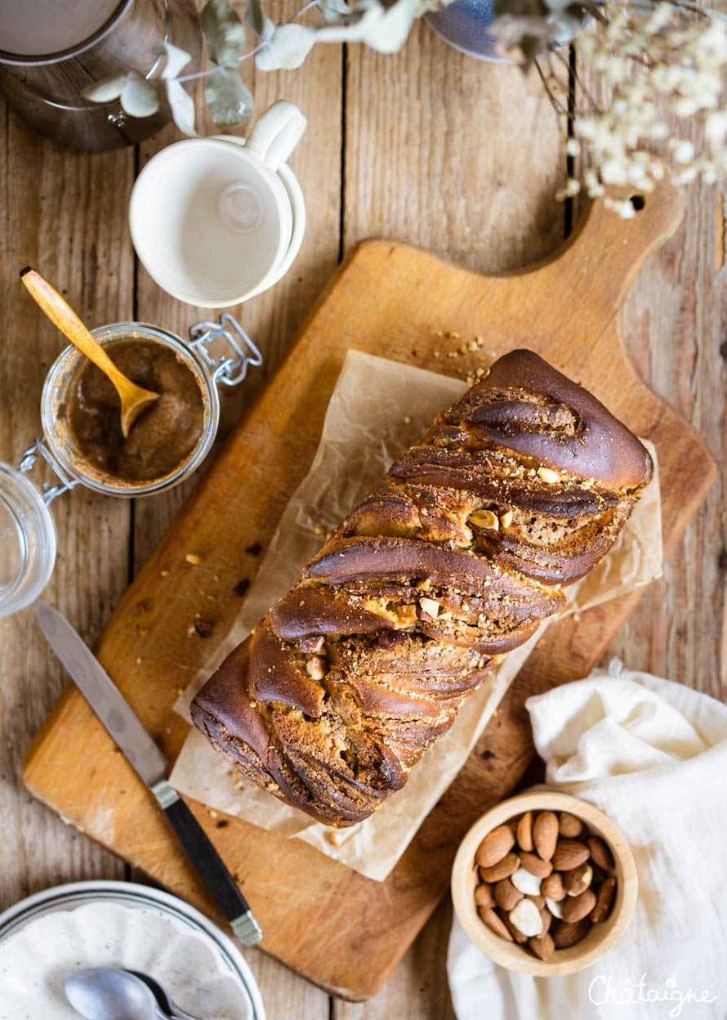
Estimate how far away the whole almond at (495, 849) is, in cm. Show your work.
Edges: (476, 864), (512, 830)
Physical size ≈ 2.7 cm
Size in the image = √((512 - 476)² + (864 - 830)²) = 50 px
Focal length ≈ 1690 px
Depth = focal length × physical size / size in the image = 1690 × 2.7 / 50 = 91.3 cm
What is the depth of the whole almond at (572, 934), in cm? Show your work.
Edges: (552, 932), (592, 926)
Physical size ≈ 2.2 cm
Size in the image = √((592 - 552)² + (932 - 926)²) = 40 px
Depth = focal length × physical size / size in the image = 1690 × 2.2 / 40 = 93.0 cm
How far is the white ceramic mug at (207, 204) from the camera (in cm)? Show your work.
Edges: (294, 105), (173, 296)
Physical size ≈ 12.0 cm
Size in the image = √((294 - 173)² + (296 - 105)²) = 226 px
Depth = focal length × physical size / size in the image = 1690 × 12.0 / 226 = 89.7 cm
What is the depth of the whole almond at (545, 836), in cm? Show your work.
Edges: (546, 811), (546, 861)
Physical size ≈ 2.7 cm
Size in the image = 861 - 811 = 50 px
Depth = focal length × physical size / size in the image = 1690 × 2.7 / 50 = 91.3 cm
